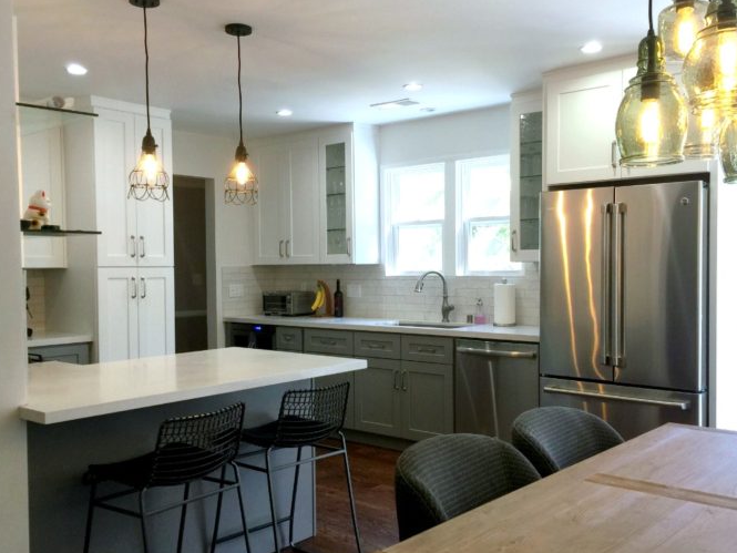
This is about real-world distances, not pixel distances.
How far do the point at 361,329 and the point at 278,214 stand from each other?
62.1 inches

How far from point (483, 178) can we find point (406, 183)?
0.73 metres

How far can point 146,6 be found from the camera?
3296mm

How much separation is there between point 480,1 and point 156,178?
1.73 m

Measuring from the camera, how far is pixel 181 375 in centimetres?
298

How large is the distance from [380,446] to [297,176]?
2.37m

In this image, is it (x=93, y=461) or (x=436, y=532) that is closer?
(x=436, y=532)

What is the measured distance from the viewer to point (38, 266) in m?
4.96

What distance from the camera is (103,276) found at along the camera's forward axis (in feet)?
16.3

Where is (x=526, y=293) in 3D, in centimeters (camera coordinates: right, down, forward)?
(114, 12, 527)

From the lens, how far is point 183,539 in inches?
119

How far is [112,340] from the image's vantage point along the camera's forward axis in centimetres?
500

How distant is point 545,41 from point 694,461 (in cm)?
251

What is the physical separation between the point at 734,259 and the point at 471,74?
185cm

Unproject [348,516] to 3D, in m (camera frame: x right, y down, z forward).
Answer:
(-0.11, 1.28, 3.86)

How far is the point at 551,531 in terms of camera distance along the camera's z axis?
151 centimetres

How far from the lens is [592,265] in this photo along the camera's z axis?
4142 mm

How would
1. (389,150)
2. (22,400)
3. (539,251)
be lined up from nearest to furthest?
(22,400), (539,251), (389,150)

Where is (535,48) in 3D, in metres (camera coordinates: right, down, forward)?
(0.91, -1.24, 3.99)

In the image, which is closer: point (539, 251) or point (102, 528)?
point (102, 528)

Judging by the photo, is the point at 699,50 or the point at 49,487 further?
the point at 49,487

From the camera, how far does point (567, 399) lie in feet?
13.8

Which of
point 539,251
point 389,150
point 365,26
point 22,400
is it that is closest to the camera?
point 22,400
